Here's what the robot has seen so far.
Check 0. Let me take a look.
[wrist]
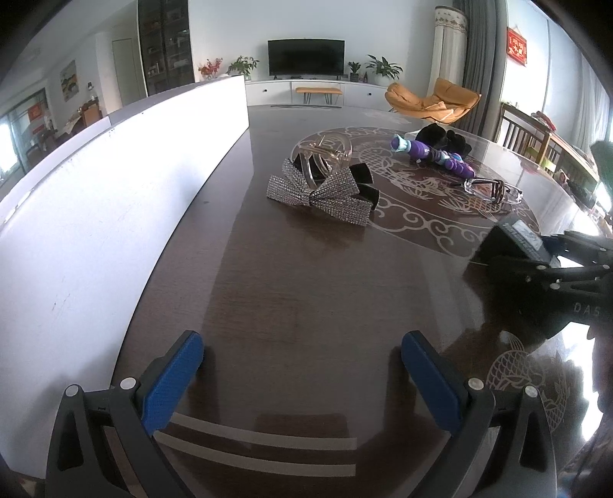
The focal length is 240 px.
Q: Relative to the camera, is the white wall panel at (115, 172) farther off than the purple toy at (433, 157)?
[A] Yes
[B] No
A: [B]
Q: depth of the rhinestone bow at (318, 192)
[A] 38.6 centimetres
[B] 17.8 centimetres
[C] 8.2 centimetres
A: [B]
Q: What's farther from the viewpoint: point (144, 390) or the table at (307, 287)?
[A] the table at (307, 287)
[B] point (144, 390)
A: [A]
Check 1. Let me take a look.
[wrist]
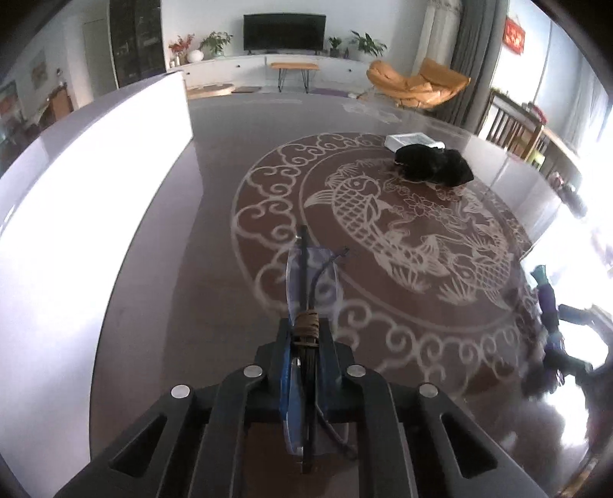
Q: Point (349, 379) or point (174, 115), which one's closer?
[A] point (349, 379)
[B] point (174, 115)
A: [A]
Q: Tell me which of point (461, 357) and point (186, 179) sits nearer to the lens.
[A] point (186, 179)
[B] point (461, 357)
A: [B]
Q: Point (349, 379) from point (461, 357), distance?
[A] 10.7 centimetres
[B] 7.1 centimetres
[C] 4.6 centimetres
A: [A]
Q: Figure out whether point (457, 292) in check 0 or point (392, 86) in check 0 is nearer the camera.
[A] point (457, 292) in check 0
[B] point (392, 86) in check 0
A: [A]
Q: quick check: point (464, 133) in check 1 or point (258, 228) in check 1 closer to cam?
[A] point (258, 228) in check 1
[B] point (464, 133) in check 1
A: [A]
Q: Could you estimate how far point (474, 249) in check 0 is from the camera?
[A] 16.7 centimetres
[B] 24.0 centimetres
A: [A]
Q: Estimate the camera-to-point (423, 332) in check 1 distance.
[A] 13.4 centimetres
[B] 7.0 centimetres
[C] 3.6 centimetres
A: [A]
